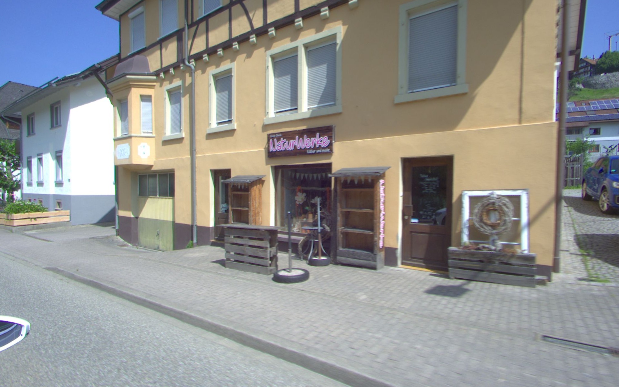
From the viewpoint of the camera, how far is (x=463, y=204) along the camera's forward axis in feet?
18.0

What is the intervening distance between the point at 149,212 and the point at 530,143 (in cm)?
1244

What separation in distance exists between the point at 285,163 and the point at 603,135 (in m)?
71.1

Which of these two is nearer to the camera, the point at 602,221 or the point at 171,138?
the point at 602,221

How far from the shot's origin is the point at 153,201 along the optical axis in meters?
12.2

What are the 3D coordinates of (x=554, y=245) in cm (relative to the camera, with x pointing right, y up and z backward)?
(367, -66, -476)

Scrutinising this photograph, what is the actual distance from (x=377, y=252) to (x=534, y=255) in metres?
2.43

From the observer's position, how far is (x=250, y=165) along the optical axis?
8663 mm

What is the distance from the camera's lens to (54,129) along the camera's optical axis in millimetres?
18777

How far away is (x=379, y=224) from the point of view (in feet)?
19.7

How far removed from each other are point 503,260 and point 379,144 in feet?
9.63

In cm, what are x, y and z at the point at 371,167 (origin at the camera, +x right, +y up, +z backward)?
(127, 64, -650)

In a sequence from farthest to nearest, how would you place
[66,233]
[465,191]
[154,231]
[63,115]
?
[63,115] > [66,233] > [154,231] > [465,191]

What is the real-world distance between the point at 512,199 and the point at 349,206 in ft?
9.54

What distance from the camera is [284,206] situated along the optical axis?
29.2 feet

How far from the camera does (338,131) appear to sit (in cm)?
697

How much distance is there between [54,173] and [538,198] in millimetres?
23543

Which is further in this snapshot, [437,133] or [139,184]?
[139,184]

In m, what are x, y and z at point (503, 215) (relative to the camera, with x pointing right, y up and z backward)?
(3.06, -0.25, -4.99)

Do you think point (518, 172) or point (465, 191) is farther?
point (465, 191)

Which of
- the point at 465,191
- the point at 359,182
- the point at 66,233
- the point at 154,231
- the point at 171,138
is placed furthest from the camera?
the point at 66,233

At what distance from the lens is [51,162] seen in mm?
18835

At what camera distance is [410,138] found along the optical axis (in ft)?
19.8
